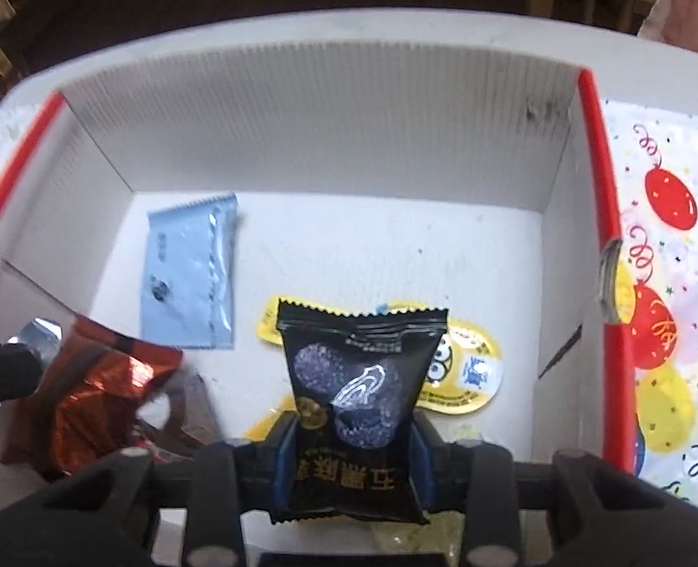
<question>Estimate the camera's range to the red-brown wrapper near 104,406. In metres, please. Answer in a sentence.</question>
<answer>Looking through the camera, the red-brown wrapper near 104,406 is about 0.20 metres away.</answer>
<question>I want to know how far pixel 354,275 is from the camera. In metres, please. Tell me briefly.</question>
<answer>The distance between the lens and pixel 354,275 is 0.26 metres.</answer>
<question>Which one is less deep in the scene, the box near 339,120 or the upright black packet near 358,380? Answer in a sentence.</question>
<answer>Between the box near 339,120 and the upright black packet near 358,380, the one that comes first in depth is the upright black packet.</answer>
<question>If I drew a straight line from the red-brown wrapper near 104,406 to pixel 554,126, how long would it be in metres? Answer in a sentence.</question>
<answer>The actual distance between the red-brown wrapper near 104,406 and pixel 554,126 is close to 0.25 metres.</answer>
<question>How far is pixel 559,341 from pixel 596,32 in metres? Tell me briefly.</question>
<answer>Straight-line distance, pixel 559,341 to pixel 596,32: 0.32 metres.</answer>
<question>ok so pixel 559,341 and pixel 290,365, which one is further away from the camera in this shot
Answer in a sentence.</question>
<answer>When pixel 559,341 and pixel 290,365 are compared by camera distance, the farther is pixel 559,341.</answer>
